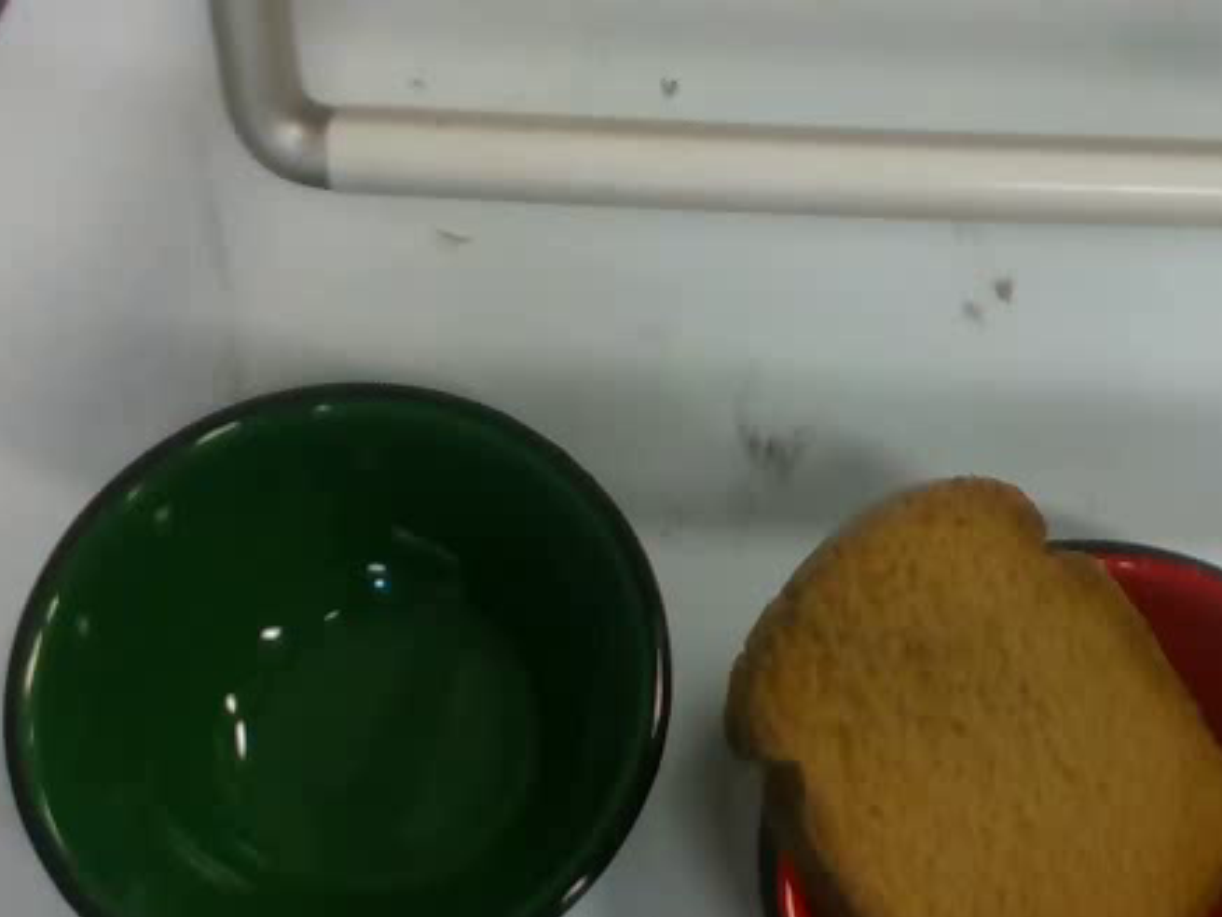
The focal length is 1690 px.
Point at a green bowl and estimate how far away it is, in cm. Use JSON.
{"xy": [336, 691], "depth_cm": 45.5}
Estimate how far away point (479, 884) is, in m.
0.433
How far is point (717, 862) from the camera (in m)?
0.451
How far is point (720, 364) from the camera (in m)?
0.496
